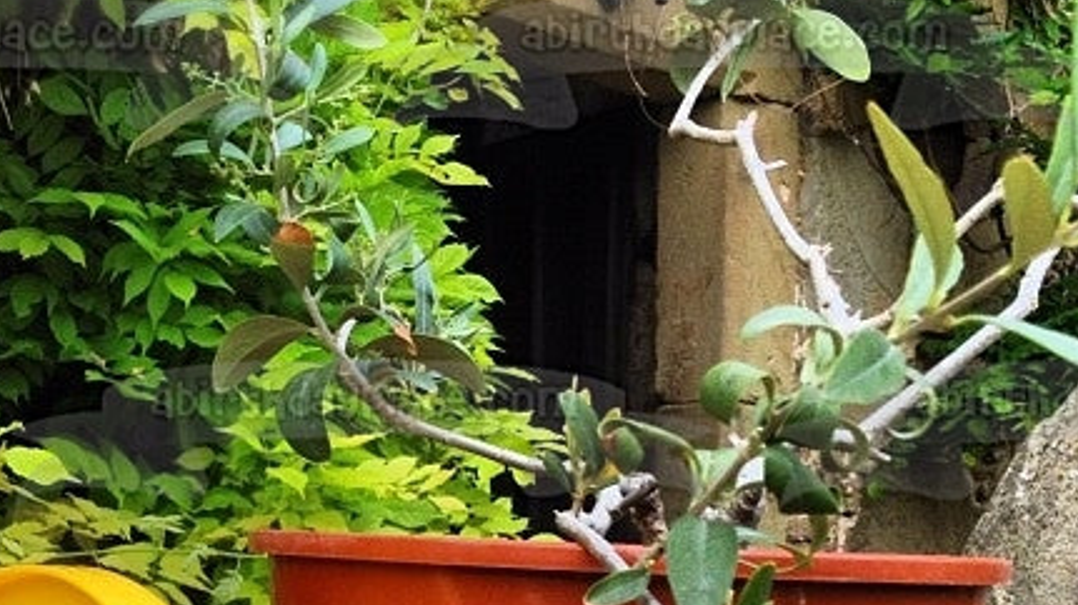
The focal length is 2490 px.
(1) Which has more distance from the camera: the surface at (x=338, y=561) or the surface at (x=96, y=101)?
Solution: the surface at (x=96, y=101)
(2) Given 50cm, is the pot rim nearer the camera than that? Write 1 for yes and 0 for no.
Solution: 0
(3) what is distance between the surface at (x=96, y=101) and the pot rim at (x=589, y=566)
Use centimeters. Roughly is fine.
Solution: ~33cm
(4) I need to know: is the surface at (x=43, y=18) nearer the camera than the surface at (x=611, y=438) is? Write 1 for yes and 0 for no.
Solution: 0
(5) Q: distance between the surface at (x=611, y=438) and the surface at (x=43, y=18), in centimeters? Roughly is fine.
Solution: ~30cm
